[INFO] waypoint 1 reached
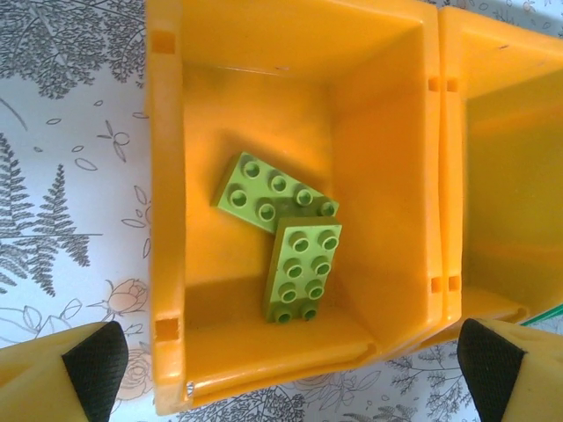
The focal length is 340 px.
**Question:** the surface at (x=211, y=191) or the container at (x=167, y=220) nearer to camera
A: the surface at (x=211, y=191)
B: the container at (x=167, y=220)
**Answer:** B

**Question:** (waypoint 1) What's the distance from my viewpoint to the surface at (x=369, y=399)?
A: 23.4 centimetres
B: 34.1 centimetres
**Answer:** A

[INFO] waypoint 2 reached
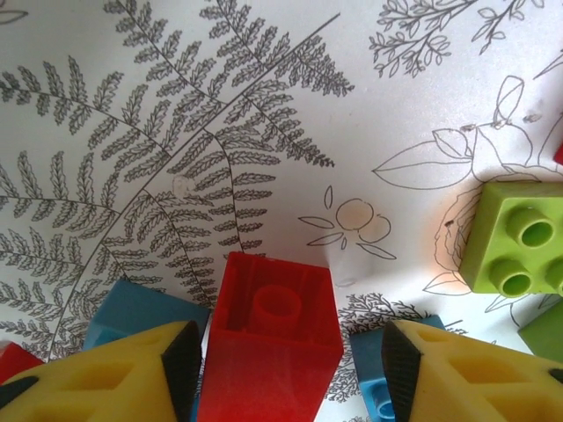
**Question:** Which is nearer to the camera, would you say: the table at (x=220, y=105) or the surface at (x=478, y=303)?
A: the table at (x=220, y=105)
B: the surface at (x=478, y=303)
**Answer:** A

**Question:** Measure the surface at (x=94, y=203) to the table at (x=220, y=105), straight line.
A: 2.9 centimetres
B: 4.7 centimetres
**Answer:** B

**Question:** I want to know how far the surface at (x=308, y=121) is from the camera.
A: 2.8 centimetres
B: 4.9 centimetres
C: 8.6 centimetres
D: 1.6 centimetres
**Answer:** C

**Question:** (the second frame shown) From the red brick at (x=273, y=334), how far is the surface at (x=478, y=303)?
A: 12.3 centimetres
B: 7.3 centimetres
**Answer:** B

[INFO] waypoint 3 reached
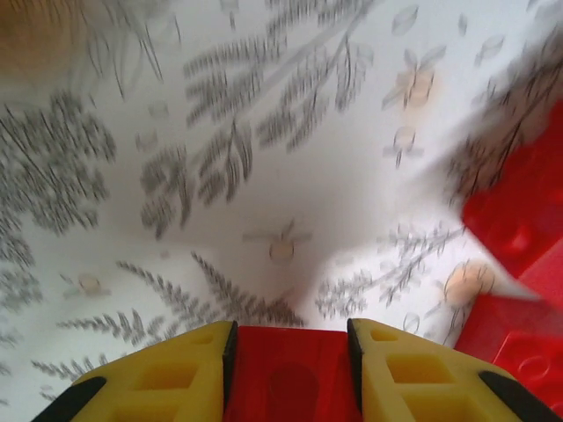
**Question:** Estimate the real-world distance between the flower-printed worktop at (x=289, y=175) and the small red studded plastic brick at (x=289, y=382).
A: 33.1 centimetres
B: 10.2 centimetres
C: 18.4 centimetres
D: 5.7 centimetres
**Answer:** D

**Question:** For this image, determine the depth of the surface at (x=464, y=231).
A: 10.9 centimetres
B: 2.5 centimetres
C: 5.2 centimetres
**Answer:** A

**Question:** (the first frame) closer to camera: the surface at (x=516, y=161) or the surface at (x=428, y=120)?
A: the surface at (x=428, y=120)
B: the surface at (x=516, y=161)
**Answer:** A

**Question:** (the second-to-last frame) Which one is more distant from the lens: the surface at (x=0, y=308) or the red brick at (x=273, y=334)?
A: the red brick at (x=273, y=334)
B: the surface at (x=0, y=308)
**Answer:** B

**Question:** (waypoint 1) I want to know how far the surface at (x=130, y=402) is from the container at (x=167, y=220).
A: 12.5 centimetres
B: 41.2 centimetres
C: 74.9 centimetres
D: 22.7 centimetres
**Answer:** A

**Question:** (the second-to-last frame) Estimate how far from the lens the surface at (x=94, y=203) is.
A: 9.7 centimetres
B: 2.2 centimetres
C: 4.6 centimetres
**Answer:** A

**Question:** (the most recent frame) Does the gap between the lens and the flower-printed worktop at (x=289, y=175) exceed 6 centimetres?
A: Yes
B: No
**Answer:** A

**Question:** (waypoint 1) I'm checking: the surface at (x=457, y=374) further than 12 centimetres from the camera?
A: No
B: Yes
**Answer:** B

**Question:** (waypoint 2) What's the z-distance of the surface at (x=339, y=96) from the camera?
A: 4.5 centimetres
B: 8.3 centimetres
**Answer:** B

